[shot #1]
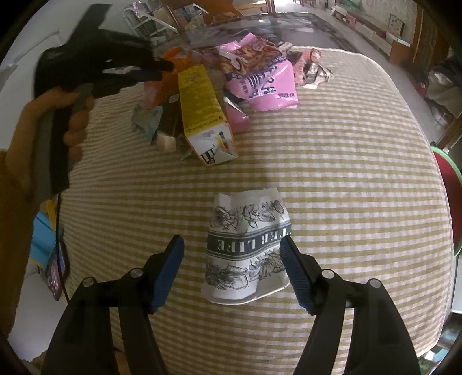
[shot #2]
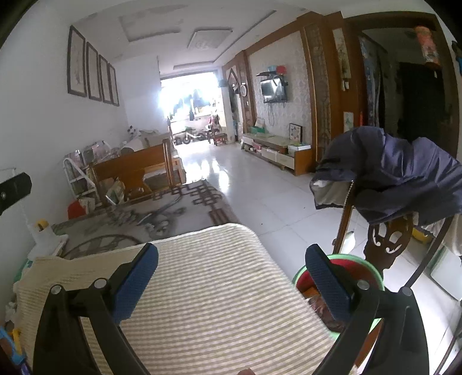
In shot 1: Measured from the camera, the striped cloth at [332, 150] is 158 millimetres away.
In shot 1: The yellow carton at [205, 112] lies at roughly 139 millimetres from the camera.
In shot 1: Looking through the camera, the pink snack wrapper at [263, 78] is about 150 millimetres away.
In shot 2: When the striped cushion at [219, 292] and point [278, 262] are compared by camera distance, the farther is point [278, 262].
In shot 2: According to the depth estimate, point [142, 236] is 473 millimetres from the camera.
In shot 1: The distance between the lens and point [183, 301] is 149 millimetres.
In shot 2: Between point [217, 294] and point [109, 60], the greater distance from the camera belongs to point [109, 60].
